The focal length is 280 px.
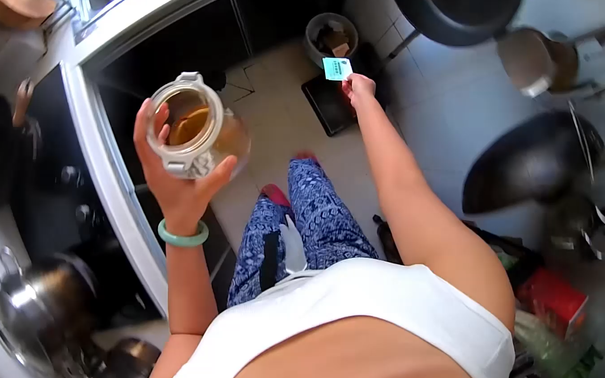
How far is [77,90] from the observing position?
0.514 metres

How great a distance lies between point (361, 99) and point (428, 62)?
0.453 meters

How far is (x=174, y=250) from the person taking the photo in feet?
1.072

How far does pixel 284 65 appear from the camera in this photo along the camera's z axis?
1.353 metres

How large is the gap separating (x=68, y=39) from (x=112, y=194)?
508 mm

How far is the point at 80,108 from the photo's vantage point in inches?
20.44

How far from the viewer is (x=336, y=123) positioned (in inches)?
55.53

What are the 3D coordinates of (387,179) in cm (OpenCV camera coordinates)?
(14.2, -1.4, 44.3)

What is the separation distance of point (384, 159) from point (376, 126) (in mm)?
80

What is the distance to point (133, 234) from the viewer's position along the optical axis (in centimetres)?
59.9

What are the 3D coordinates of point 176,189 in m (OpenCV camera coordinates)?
(-0.139, 0.003, 0.283)

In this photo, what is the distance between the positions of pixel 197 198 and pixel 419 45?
34.99 inches

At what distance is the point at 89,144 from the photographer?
0.529 metres

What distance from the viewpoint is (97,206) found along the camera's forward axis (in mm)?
546

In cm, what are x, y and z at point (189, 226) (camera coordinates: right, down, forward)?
(-13.7, 4.8, 31.6)

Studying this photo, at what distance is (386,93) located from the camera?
3.664ft
